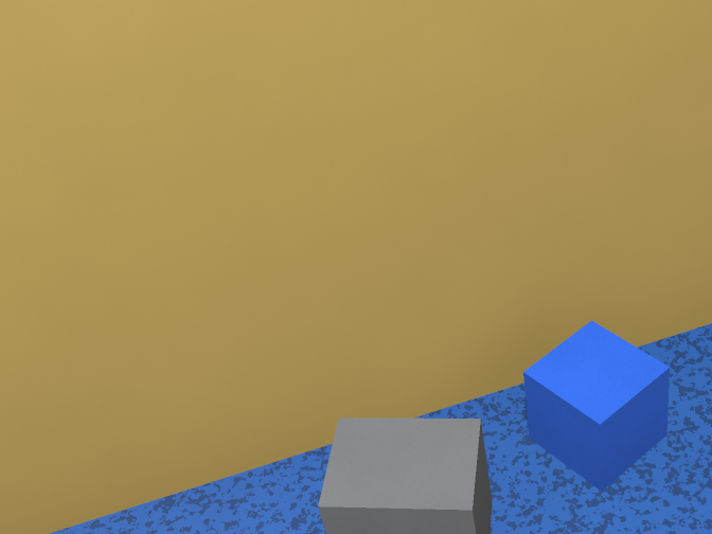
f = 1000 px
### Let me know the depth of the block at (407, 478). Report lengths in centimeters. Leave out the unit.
34.0

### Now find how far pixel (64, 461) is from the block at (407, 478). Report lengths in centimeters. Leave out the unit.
13.9

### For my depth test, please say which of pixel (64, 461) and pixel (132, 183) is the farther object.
pixel (64, 461)

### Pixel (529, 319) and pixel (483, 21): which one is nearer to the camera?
pixel (483, 21)

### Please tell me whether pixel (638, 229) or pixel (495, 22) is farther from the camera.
pixel (638, 229)

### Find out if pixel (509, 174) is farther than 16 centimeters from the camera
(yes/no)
Yes

